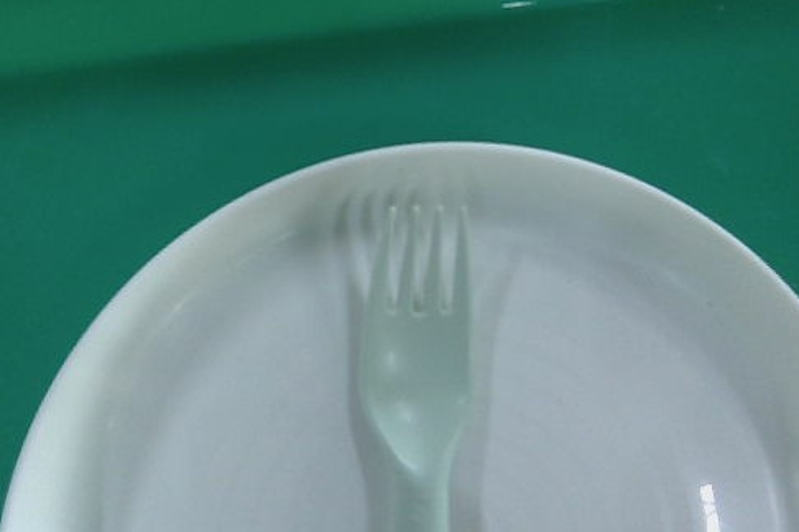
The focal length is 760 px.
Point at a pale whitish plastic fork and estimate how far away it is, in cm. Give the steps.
Pixel: (413, 368)
Endpoints: (364, 410), (466, 410)
Size in pixels = 466 - 364 = 102 px
Actual size ≈ 2.3 cm
Depth = focal length * actual size / size in pixels = 760 * 2.3 / 102 = 17.1 cm
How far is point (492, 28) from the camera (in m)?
0.183
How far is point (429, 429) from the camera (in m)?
0.170
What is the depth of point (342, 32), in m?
0.180
